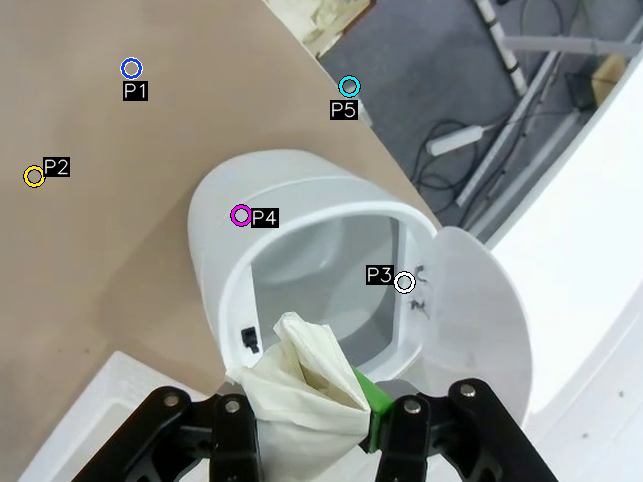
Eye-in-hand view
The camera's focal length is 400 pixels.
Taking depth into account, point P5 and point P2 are 1.121m apart.
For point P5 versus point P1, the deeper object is point P5.
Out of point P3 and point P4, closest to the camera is point P4.
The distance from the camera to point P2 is 0.232m.
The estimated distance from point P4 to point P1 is 0.141m.
